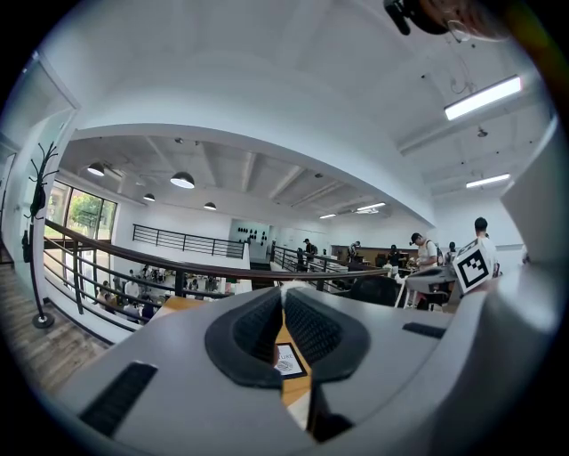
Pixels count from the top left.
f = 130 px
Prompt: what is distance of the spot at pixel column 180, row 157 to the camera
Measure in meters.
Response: 3.350

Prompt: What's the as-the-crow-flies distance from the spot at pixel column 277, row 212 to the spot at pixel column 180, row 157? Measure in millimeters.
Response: 4713

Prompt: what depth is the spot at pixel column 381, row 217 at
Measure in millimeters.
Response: 4816

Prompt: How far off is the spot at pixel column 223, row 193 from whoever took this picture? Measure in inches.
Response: 228.2

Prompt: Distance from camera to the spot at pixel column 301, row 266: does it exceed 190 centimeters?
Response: Yep

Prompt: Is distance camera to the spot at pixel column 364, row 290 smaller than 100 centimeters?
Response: Yep

